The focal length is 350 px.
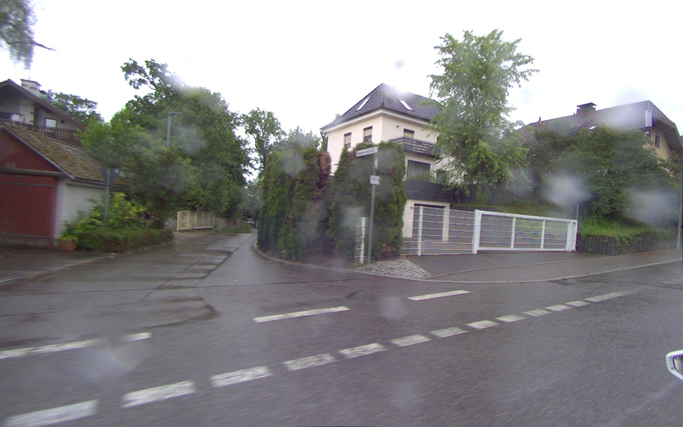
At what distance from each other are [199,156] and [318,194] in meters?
24.2

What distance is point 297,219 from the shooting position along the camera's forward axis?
409 inches

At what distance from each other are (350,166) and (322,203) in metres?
1.37

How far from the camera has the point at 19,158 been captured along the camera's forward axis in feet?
36.9

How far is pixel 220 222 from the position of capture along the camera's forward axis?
32.6 metres

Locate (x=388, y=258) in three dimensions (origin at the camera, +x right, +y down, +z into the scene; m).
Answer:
(1.23, 1.11, 9.57)

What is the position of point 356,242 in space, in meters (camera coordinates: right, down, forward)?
(0.35, 0.70, 9.53)

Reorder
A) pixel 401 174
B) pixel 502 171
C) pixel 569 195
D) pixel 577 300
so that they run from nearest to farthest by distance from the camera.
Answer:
1. pixel 577 300
2. pixel 401 174
3. pixel 569 195
4. pixel 502 171

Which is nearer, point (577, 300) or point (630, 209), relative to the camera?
point (577, 300)

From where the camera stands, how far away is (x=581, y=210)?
15.8 meters

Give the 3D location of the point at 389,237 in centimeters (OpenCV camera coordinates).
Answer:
(121, 54, 941)

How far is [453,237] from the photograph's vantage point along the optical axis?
11403 millimetres

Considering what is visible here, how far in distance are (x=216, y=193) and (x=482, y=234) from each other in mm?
24276

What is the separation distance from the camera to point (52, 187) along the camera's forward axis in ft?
37.2

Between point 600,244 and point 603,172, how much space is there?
4033 mm

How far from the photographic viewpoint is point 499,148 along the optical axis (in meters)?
19.2

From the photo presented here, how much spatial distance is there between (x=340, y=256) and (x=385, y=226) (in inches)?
58.7

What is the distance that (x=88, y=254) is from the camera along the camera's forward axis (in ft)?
34.9

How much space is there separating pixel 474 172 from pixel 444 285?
1568cm

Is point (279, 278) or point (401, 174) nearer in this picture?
point (401, 174)

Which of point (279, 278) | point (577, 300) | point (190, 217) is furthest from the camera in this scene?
point (190, 217)

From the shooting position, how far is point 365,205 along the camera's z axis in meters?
9.58

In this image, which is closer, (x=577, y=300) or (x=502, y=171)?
(x=577, y=300)
